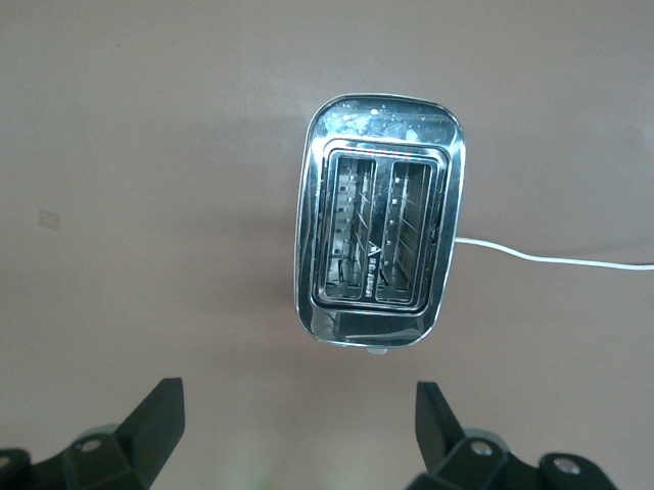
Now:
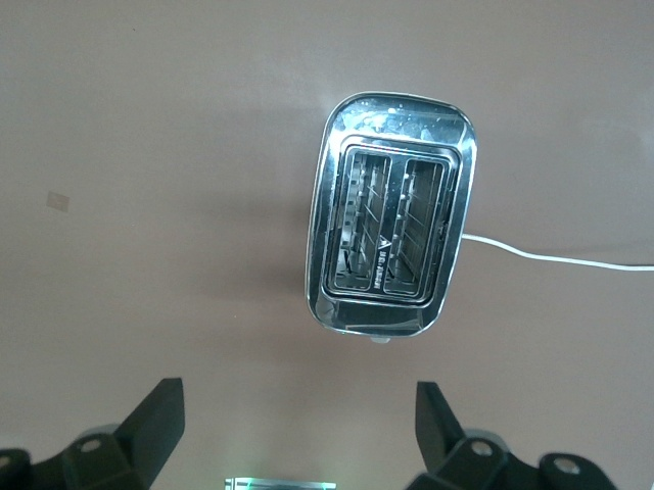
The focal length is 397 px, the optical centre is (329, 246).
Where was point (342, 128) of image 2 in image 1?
[324, 132]
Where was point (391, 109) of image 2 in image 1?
[374, 110]
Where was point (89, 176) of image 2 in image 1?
[79, 193]
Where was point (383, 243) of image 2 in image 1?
[373, 249]
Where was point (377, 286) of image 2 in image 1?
[368, 294]
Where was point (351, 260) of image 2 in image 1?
[344, 269]
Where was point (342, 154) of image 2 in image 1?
[326, 159]
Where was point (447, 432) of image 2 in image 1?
on the gripper
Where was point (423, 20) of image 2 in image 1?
[409, 23]
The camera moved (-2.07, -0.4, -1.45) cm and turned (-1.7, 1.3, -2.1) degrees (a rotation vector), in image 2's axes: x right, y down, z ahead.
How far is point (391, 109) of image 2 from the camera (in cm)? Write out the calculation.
Match in image 1: (374, 110)
Lens distortion: small
With the camera's turn undone = (374, 110) rotated by (1.7, -1.3, 2.1) degrees = (371, 99)
Shift in x = 371 - 391 = -20 px
Pixels from centre = 371 - 329 = 42 px
Depth = (focal length * move right - pixels from centre * move ahead) / shift = (397 * (-2.07) - 42 * (-1.45)) / (-20) = (-821.79 - (-60.9)) / (-20) = -760.89 / (-20) = 38.0 cm
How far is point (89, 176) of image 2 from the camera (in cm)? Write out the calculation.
Match in image 1: (79, 193)
Lens distortion: small
With the camera's turn undone = (79, 193) rotated by (1.7, -1.3, 2.1) degrees = (67, 171)
Shift in x = 67 - 89 = -22 px
Pixels from centre = 67 - 329 = -262 px
Depth = (focal length * move right - pixels from centre * move ahead) / shift = (397 * (-2.07) - (-262) * (-1.45)) / (-22) = (-821.79 - 379.9) / (-22) = -1201.69 / (-22) = 54.6 cm
